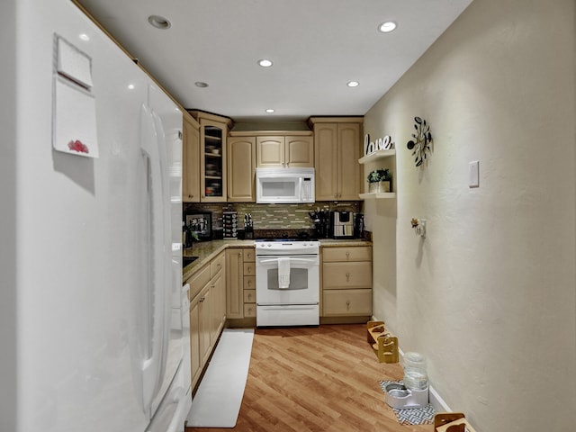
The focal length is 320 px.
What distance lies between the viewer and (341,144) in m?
3.79

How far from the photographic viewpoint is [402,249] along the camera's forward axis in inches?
103

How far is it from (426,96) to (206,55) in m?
1.54

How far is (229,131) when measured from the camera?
153 inches

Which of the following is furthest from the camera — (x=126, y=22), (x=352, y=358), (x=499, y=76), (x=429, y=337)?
(x=352, y=358)

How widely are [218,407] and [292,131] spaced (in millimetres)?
2884

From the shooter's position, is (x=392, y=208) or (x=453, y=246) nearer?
(x=453, y=246)

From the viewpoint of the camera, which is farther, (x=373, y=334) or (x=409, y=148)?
(x=373, y=334)

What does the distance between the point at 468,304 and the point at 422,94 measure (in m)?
1.42

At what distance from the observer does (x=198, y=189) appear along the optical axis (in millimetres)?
3512

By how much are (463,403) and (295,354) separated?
4.62ft

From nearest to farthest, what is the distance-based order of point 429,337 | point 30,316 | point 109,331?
1. point 30,316
2. point 109,331
3. point 429,337

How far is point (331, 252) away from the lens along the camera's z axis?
3.47 m

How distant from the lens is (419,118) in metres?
2.23

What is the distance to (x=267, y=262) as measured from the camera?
3.39 meters

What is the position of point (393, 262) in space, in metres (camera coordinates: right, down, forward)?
(0.94, 0.41, 2.85)

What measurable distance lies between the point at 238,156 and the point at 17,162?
11.4 ft

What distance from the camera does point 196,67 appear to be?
2.43 meters

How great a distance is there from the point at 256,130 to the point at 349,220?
163 cm

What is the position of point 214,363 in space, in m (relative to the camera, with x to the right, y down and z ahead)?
(-0.61, 1.23, 2.67)

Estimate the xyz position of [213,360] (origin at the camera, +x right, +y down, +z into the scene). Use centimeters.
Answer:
(-63, 123, 272)

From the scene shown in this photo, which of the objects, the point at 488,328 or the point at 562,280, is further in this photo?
the point at 488,328

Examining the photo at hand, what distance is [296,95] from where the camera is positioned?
10.1ft
